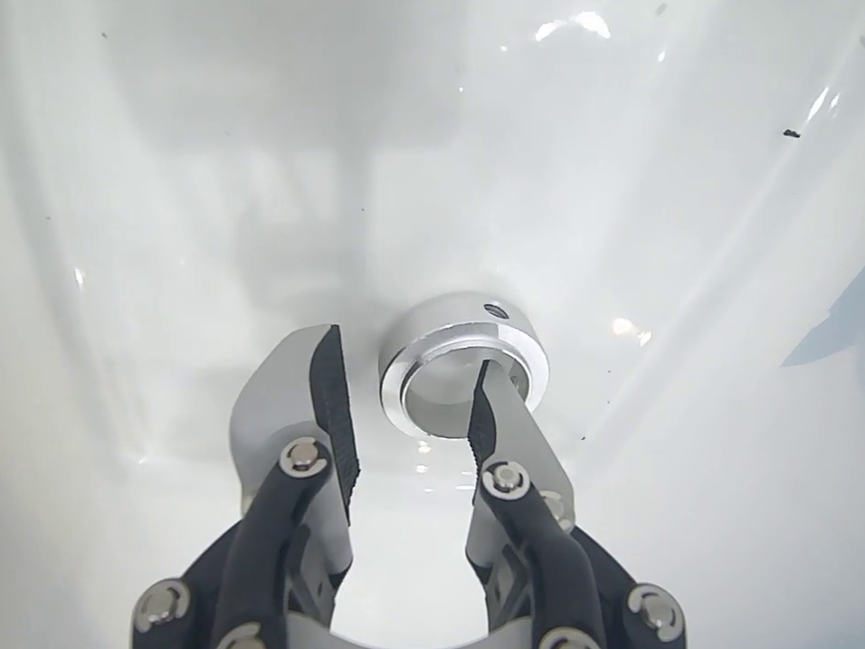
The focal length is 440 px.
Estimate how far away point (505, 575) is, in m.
0.081
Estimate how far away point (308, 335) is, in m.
0.113
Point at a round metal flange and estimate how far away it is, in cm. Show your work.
Pixel: (433, 352)
Edges: (381, 395), (534, 332)
Apparent size = sqrt((534 - 381)^2 + (395 - 332)^2) = 165 px
True size ≈ 4.6 cm
Depth = focal length * true size / apparent size = 440 * 4.6 / 165 = 12.3 cm
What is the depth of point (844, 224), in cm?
11.6
